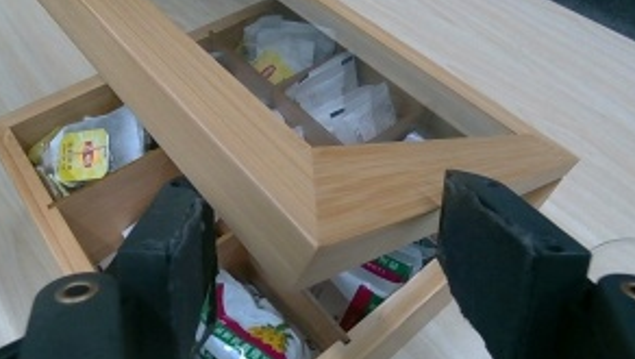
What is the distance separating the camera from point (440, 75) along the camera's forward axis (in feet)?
0.991

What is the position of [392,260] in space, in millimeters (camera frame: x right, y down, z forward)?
(35, 38, 227)

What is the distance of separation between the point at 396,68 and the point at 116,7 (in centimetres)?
21.7

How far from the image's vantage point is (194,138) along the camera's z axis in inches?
3.39

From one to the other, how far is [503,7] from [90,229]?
0.443 meters

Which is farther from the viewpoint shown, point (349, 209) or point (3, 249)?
point (3, 249)

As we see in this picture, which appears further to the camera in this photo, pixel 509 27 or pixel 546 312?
pixel 509 27

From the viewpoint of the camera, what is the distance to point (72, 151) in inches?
10.11

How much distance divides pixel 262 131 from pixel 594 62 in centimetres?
45.1

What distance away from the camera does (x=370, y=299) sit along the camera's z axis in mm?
218

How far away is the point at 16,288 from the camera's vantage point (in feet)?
0.903

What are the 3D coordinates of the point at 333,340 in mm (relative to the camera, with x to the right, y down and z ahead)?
(7, 70, 207)

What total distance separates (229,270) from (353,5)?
0.336 m

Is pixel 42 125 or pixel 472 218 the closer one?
pixel 472 218

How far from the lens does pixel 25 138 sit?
0.266 m

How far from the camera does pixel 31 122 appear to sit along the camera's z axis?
0.264 metres

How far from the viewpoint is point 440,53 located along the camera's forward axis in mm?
437

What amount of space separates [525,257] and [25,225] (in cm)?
32.3

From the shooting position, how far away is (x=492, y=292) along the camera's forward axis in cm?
7.8

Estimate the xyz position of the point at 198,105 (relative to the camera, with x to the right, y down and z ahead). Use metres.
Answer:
(-0.023, -0.014, 0.089)

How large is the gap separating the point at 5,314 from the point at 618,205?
407 millimetres

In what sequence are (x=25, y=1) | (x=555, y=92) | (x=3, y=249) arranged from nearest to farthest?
(x=3, y=249) → (x=555, y=92) → (x=25, y=1)

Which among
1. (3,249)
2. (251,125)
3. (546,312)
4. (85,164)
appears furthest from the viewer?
(3,249)
